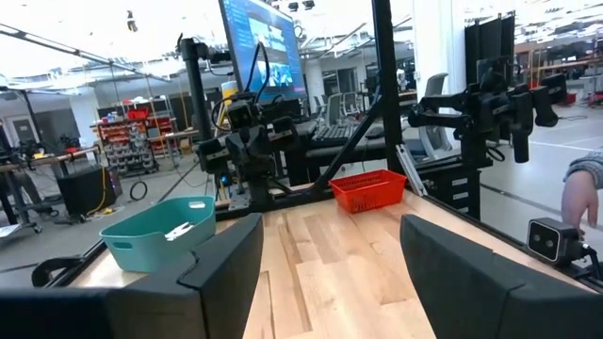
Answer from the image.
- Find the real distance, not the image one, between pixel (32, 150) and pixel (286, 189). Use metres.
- About 4.13 metres apart.
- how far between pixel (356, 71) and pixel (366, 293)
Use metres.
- It's about 3.48 metres.
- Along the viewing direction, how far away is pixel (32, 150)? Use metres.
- Maybe 3.43 metres.
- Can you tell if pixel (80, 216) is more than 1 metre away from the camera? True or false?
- True.
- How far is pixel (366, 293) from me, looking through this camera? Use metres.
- 0.34 metres from the camera.
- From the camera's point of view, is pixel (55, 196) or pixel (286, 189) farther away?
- Pixel (55, 196) is deeper.
